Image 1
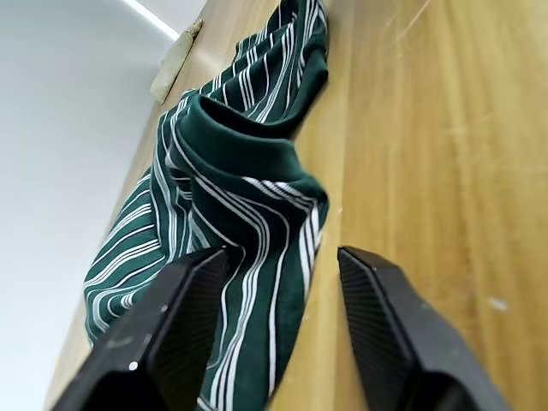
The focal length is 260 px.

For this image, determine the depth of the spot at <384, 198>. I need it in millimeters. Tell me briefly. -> Roughly 107 millimetres.
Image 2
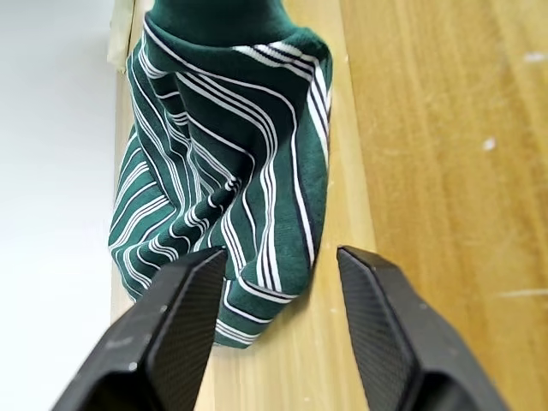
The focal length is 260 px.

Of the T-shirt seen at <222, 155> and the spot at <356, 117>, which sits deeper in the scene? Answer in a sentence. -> The T-shirt seen at <222, 155> sits farther back.
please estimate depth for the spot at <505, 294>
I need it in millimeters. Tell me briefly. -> Roughly 77 millimetres from the viewpoint.
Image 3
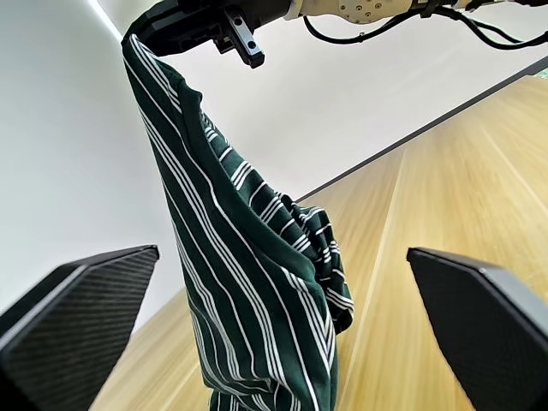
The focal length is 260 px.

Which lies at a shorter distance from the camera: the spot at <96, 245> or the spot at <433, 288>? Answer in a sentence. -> The spot at <433, 288> is in front.
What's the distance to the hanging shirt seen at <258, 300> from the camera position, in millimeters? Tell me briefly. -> Depth: 165 millimetres.
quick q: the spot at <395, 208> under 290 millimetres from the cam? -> no
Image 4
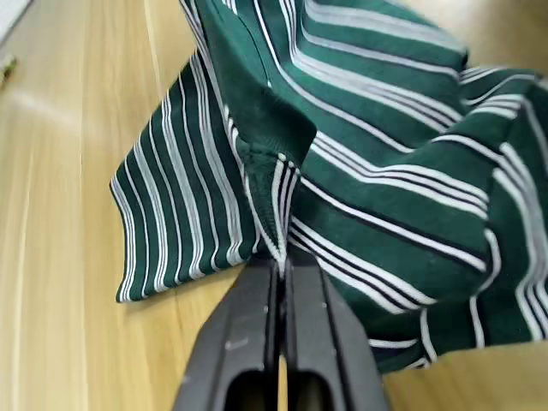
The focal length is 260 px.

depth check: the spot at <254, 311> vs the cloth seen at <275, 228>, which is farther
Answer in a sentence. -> The cloth seen at <275, 228> lies farther out.
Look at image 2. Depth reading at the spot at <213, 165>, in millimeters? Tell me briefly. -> Roughly 167 millimetres.
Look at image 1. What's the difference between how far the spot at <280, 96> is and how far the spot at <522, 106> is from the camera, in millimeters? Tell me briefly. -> Looks like 108 millimetres.
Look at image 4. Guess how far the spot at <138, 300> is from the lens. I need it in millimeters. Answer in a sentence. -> I'd estimate 199 millimetres.
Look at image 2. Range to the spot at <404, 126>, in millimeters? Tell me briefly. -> About 96 millimetres.
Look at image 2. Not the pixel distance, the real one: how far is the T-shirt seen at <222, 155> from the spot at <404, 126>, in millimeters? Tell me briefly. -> Just about 103 millimetres.
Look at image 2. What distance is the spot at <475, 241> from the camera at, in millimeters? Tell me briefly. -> Maybe 82 millimetres.
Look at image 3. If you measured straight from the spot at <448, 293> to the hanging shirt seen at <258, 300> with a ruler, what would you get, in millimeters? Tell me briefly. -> About 116 millimetres, straight-line.
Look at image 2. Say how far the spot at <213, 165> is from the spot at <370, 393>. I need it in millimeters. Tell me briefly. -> Looks like 144 millimetres.
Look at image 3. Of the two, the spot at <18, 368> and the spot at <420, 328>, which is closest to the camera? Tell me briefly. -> the spot at <18, 368>
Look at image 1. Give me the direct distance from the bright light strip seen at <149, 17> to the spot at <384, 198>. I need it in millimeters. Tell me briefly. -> About 1067 millimetres apart.
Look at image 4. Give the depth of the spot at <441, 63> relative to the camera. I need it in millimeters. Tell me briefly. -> Maybe 144 millimetres.
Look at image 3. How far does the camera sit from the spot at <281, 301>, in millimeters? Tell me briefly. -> Depth: 160 millimetres.
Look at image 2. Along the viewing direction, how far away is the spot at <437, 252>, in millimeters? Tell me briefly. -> 88 millimetres.
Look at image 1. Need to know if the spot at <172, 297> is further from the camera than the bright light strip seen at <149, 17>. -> no
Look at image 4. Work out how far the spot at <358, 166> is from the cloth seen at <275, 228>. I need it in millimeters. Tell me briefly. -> Roughly 73 millimetres in a straight line.
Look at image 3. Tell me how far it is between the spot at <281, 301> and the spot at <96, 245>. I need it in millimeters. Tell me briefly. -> Straight line: 695 millimetres.
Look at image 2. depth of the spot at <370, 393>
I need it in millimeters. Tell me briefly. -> About 70 millimetres from the camera.
